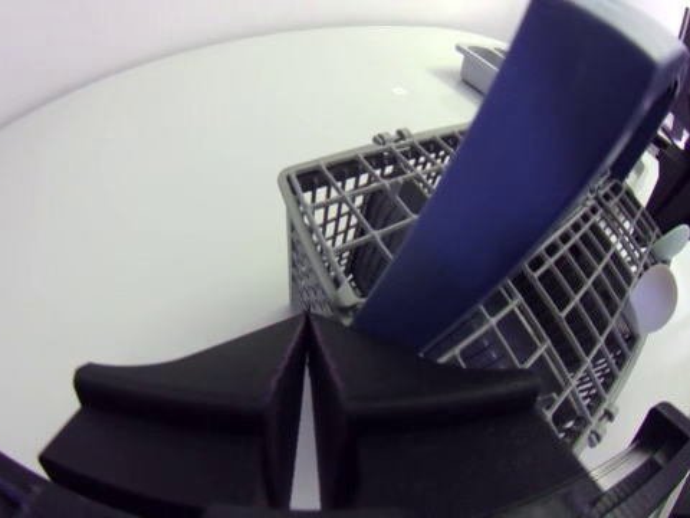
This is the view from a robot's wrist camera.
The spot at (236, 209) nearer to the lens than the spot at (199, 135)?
yes

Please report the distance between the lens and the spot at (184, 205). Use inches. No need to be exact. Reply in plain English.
It's roughly 10 in from the lens.

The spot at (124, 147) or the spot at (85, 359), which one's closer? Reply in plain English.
the spot at (85, 359)

